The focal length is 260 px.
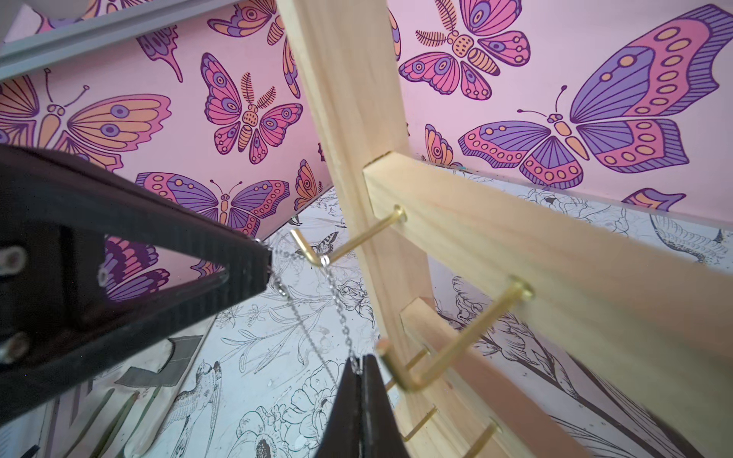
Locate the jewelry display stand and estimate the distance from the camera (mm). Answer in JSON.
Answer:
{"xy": [349, 99], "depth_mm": 88}

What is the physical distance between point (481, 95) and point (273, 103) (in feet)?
1.410

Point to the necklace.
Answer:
(338,307)

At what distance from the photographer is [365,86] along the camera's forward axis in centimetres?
8.9

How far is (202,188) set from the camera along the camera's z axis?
21.09 inches

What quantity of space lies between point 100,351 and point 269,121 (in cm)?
58.7

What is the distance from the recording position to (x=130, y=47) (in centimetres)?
40.8

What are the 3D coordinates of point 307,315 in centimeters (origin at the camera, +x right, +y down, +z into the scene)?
(-8.0, 12.9, 39.1)

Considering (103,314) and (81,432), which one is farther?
(81,432)

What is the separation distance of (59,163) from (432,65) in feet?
1.796

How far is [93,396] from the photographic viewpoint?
380mm

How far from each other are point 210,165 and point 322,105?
0.544m

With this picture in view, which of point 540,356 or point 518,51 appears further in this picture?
point 518,51

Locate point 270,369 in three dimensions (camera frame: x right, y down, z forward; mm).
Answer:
(-120, 182, 346)

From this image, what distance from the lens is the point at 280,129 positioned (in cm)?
60.7

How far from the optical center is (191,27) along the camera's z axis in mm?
449

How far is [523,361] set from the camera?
27.0cm

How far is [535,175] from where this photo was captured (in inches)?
18.31

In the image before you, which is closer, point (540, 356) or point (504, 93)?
point (540, 356)
